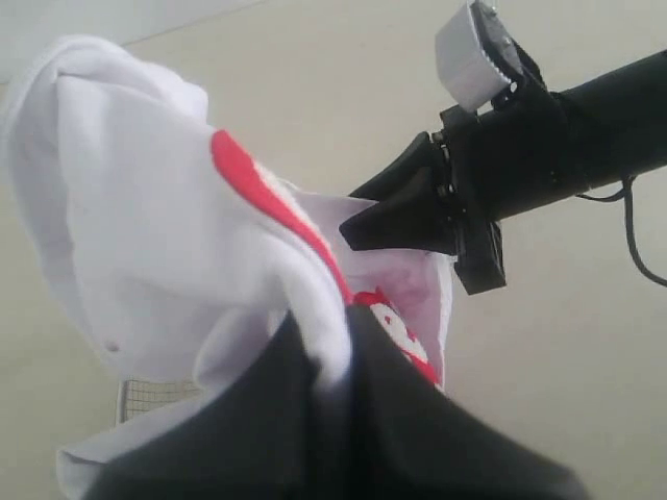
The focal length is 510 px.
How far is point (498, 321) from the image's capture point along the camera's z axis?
1.483ft

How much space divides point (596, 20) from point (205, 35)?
1.595ft

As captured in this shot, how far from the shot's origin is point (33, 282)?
0.455m

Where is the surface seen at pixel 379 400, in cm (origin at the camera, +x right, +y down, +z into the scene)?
(0.7, 2.7, 7.9)

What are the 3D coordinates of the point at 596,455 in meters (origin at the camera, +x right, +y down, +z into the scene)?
(0.205, 0.177, 0.401)

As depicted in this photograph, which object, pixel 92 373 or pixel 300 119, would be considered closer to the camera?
pixel 92 373

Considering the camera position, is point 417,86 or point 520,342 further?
point 417,86

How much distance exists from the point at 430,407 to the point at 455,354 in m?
0.380

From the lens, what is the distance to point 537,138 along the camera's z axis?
25.7cm

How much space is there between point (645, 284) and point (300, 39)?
450 millimetres

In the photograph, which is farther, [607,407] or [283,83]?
[283,83]

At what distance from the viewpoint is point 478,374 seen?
1.406ft

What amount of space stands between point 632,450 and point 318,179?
0.352 meters

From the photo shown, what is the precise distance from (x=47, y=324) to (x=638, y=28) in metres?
0.738

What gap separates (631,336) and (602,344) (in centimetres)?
2.7

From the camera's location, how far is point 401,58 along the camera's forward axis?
1.984 feet

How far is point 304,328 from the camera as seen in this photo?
0.109 m

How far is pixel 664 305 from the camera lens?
1.526 ft

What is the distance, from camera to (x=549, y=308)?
45.9 centimetres

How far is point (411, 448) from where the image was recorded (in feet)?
0.211

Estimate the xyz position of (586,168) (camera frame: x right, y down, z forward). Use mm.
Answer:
(126, -29, 255)
